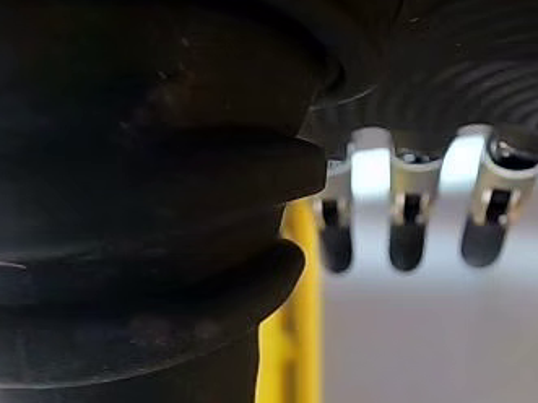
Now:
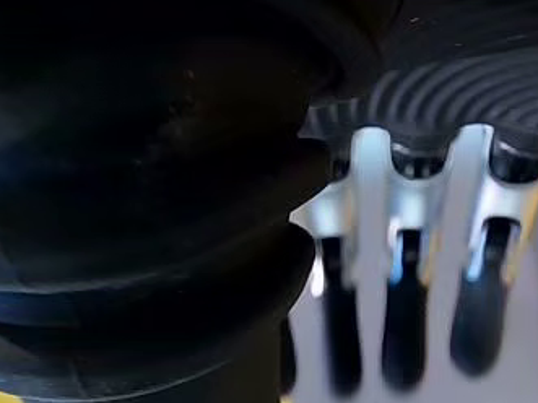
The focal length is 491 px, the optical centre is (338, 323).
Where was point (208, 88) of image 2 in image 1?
on the gripper
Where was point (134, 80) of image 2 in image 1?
on the gripper
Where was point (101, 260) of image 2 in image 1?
on the gripper
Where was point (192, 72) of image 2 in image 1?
on the gripper
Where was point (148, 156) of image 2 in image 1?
on the gripper
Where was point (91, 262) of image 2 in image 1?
on the gripper
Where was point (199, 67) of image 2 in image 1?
on the gripper
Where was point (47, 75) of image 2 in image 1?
on the gripper
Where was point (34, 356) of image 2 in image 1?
on the gripper
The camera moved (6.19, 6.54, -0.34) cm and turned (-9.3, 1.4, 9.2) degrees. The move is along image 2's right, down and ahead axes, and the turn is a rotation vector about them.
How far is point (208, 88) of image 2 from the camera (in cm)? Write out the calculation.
Same point in image 1: it moves with the camera, so can't triangulate
Depth ≈ 5.3 cm
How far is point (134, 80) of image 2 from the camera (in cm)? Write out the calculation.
Same point in image 1: it moves with the camera, so can't triangulate
Depth ≈ 4.8 cm
